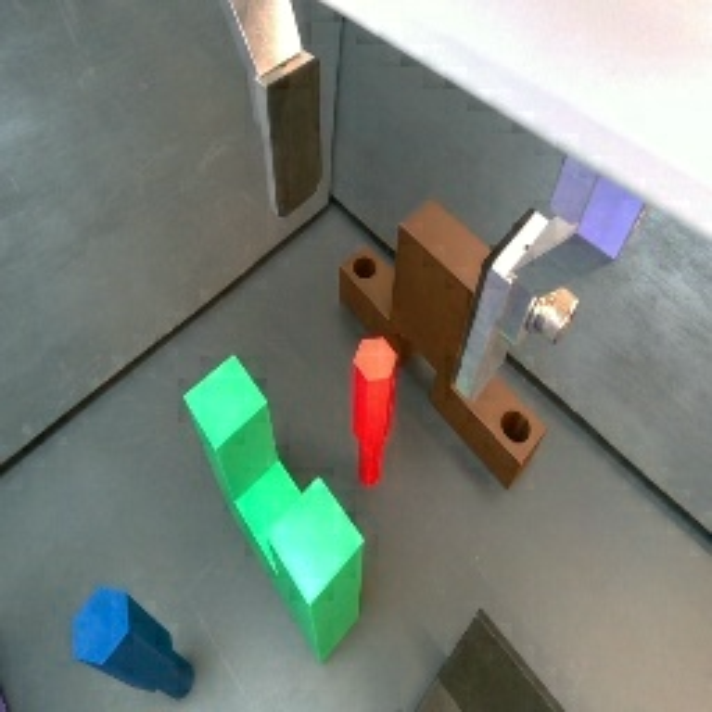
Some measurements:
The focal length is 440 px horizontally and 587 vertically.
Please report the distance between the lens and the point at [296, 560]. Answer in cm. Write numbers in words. Eighteen centimetres.
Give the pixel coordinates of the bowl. No bowl in this image.
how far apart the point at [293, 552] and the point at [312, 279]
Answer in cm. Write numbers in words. Twenty-four centimetres.
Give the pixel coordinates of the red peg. [371, 413]
